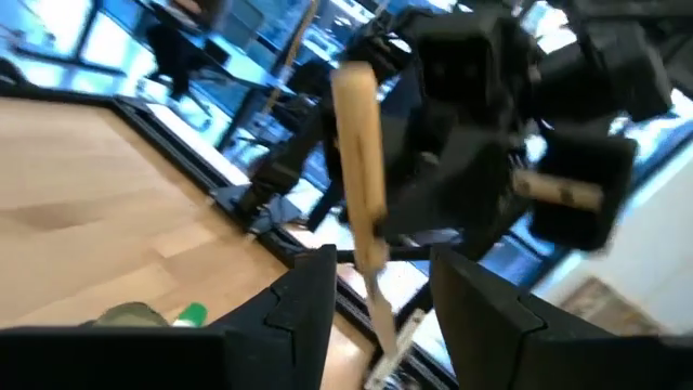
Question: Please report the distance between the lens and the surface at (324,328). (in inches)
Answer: 3.3 inches.

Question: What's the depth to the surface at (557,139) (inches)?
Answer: 6.9 inches.

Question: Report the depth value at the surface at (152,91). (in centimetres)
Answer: 310.5 centimetres.

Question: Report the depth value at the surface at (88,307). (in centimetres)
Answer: 37.2 centimetres.

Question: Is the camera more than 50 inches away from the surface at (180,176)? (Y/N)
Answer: N.

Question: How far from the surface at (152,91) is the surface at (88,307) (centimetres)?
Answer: 328.8 centimetres.

